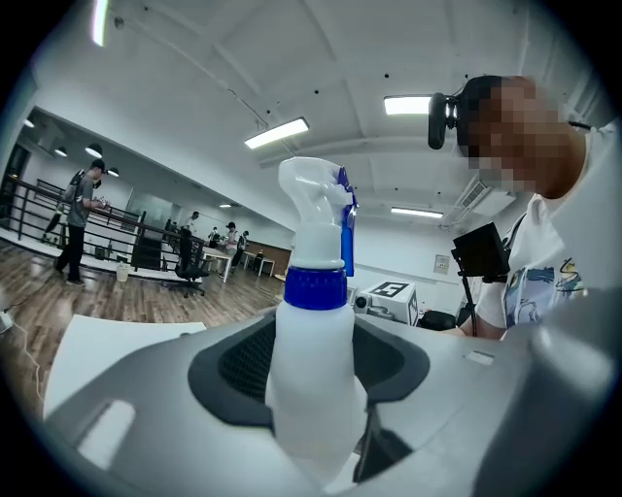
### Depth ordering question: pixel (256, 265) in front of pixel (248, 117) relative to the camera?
No

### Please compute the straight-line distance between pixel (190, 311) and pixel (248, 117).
3.46 meters

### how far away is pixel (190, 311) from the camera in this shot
1.64 meters

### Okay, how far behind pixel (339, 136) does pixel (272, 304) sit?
0.73 meters

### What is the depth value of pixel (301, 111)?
1.93 meters

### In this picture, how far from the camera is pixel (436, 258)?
3.48 meters

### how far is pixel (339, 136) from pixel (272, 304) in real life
3.62 meters

